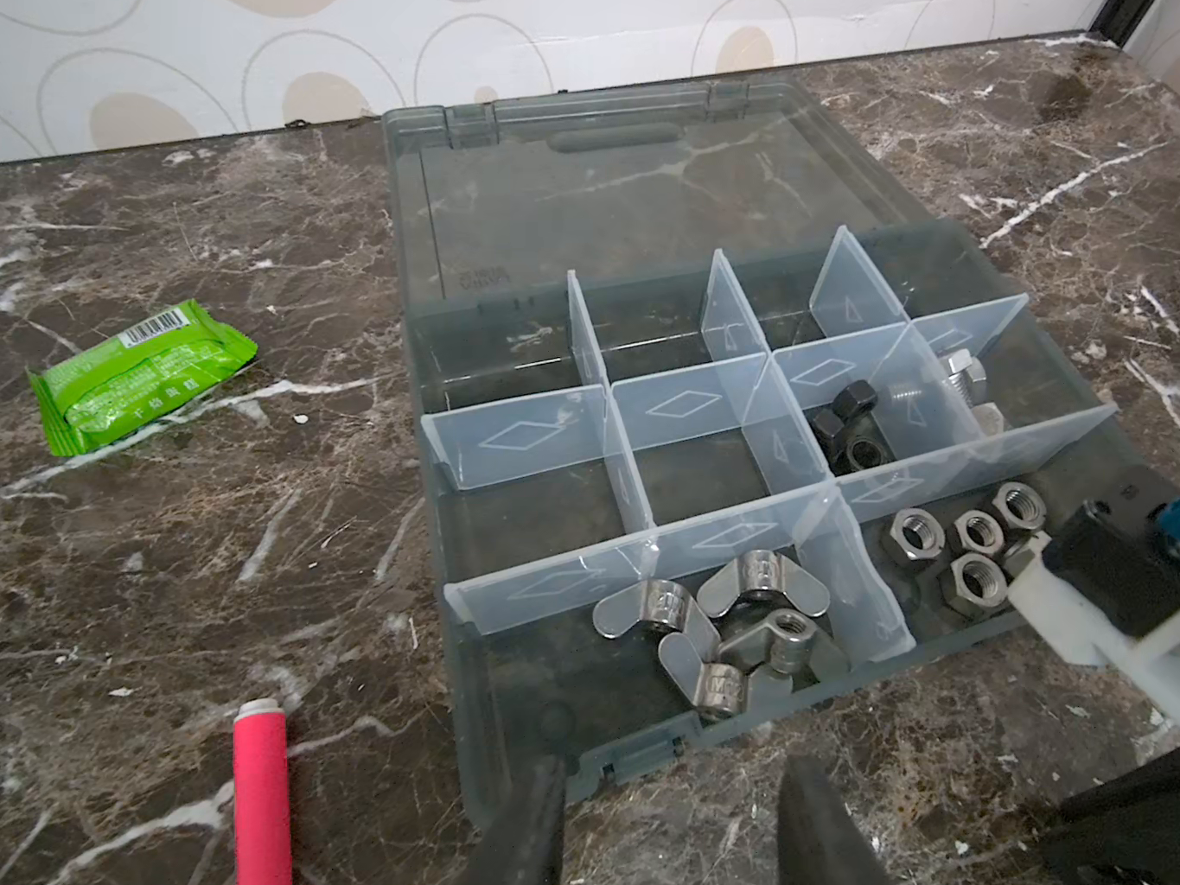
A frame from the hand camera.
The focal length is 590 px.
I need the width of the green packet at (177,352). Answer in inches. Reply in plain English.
Side to side, the width of the green packet at (177,352) is about 1.6 inches.
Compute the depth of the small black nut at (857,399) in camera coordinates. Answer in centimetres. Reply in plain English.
From the viewpoint of this photo, the small black nut at (857,399) is 29.2 centimetres away.
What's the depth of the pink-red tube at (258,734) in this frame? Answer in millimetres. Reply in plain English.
From the lens, the pink-red tube at (258,734) is about 204 millimetres away.
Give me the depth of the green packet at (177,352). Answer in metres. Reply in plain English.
The green packet at (177,352) has a depth from the camera of 0.269 metres.
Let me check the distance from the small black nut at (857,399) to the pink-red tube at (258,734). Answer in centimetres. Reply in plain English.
Taking depth into account, the small black nut at (857,399) and the pink-red tube at (258,734) are 28.0 centimetres apart.
